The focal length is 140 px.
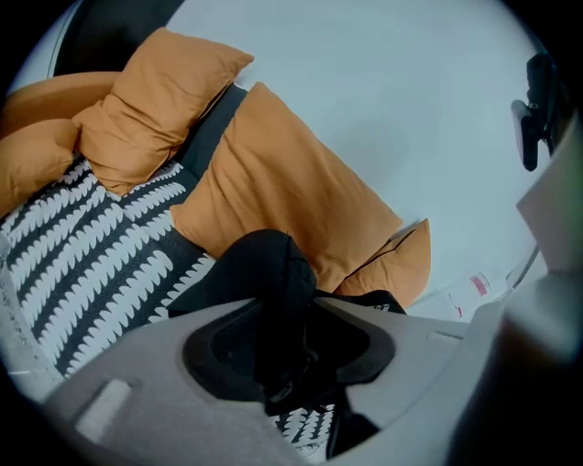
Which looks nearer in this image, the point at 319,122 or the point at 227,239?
the point at 227,239

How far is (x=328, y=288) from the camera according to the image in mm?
395

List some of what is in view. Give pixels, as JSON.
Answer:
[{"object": "sofa", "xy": [99, 239]}]

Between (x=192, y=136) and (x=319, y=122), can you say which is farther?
(x=319, y=122)

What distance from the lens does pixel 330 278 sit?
1.225 feet

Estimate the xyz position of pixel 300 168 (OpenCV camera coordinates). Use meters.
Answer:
(0.016, -0.119, 0.239)

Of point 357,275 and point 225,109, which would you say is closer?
point 225,109

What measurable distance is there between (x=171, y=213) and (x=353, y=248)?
437mm

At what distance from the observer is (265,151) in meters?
0.23

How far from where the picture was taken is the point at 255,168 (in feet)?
0.78

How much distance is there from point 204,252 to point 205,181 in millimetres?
151

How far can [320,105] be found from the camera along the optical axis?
31.7cm

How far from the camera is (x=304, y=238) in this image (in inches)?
11.54

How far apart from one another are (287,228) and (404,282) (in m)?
0.52

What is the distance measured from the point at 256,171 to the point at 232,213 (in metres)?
0.09

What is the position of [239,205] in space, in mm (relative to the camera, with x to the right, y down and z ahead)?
(-100, -52, 255)

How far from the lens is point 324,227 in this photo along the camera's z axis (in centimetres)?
28.3

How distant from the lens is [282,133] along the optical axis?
222 mm
